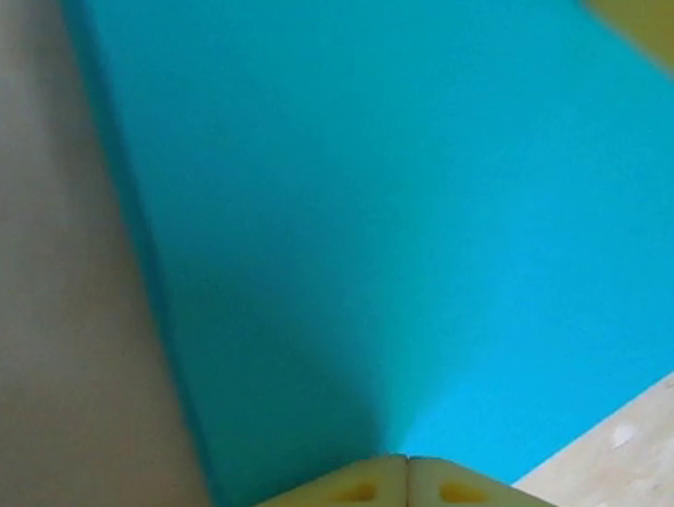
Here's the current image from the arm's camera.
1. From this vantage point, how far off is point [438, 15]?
8.1 centimetres from the camera.
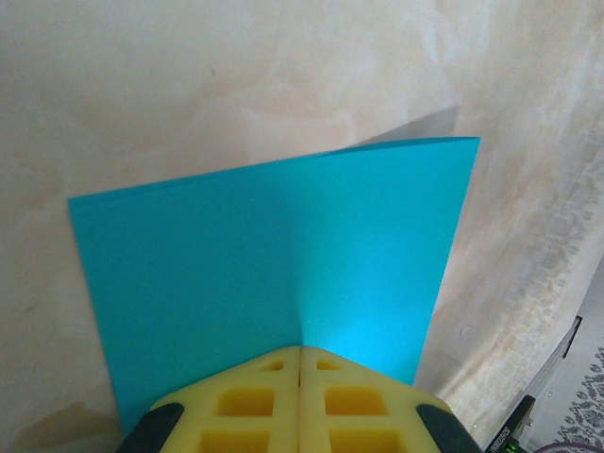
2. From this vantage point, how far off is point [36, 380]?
5.3 centimetres from the camera.
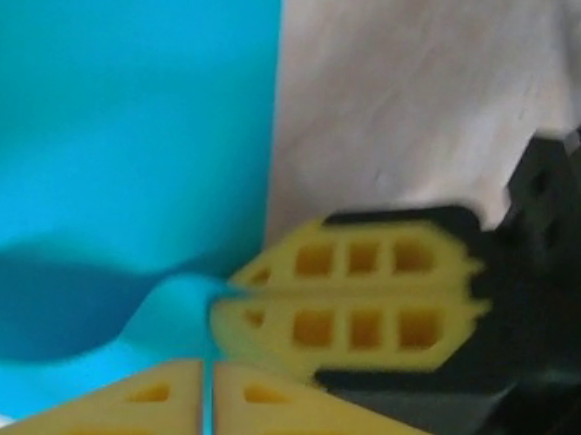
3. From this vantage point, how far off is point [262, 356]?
15.2 centimetres from the camera.
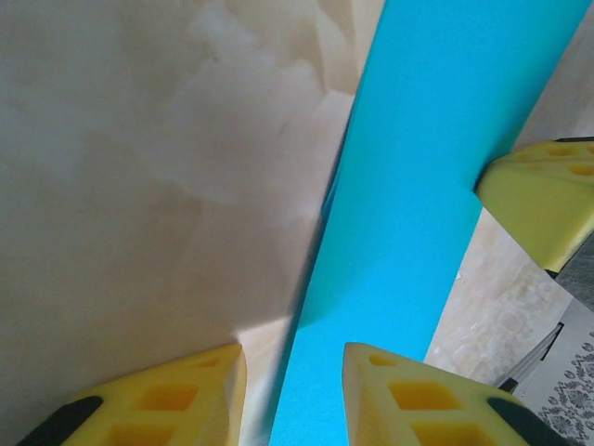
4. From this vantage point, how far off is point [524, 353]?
45.0 centimetres from the camera.
